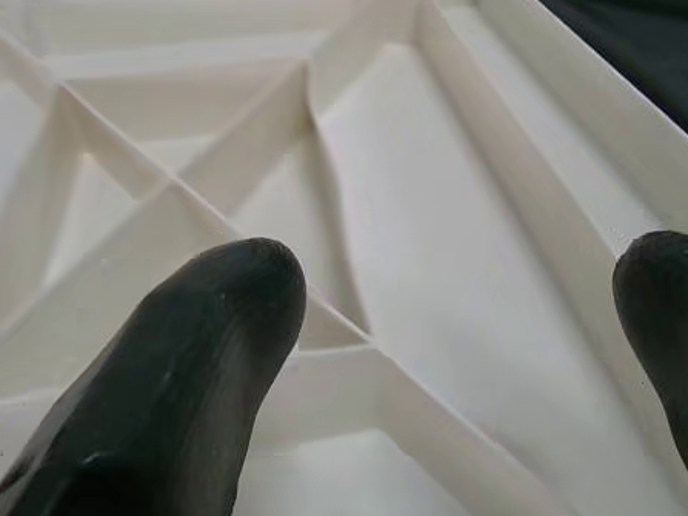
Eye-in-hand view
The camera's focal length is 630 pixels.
sensor-to-point at (265, 254) distance: 0.092 m
further back: the point at (260, 325) or the point at (53, 254): The point at (53, 254)
straight-line distance the point at (53, 254) to the point at (260, 325): 0.132 m
